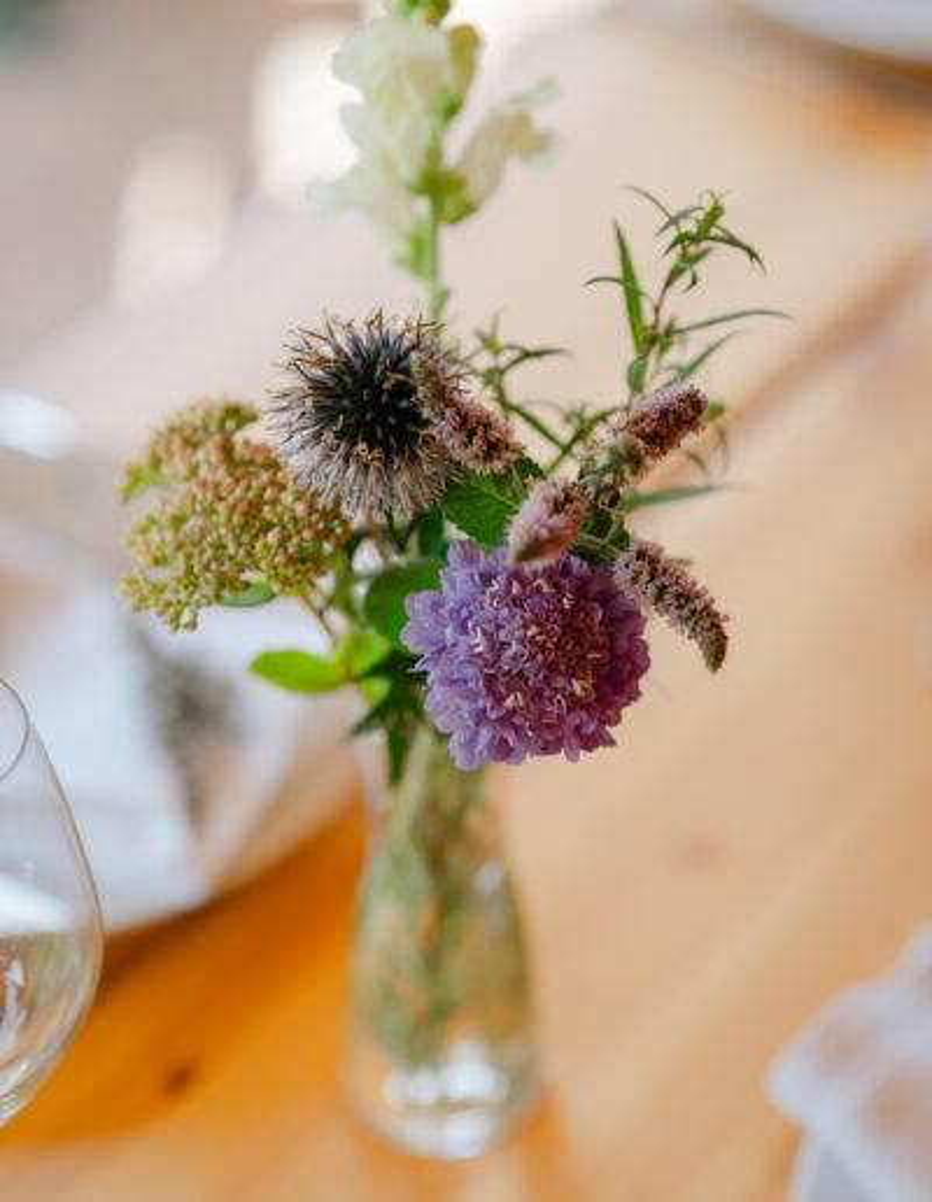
Q: How wide do my fingers need to spread to hold the glass bud vase seen at <439, 970>? Tell me briefly.
A: I'd put it at 5.1 centimetres.
Q: Along whichever side is longest, how long is the vase base seen at <446, 1107>? Tell me briefly.
A: I'd guess 5.4 centimetres.
Q: will need to grip the green foliage seen at <676, 280>, how wide is it
Tell me briefly.
A: Approximately 4.3 centimetres.
Q: Can you tell me whether the white snapdragon flower seen at <404, 85> or the glass bud vase seen at <439, 970> is closer to the camera? Tell me briefly.
A: The closer one is the white snapdragon flower.
Q: How distant is the white snapdragon flower seen at <404, 85> from the green foliage seen at <676, 280>? Tell me briefly.
A: ~8.2 centimetres
